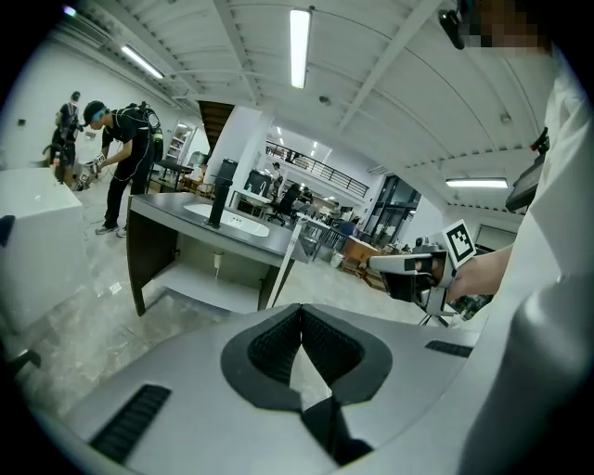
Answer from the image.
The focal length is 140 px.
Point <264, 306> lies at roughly 29.8in from the camera.
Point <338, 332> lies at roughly 2.7in from the camera.
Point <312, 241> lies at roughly 127.2in from the camera.
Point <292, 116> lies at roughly 98.1in from the camera.
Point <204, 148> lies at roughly 149.3in from the camera.
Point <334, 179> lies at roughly 241.2in from the camera.
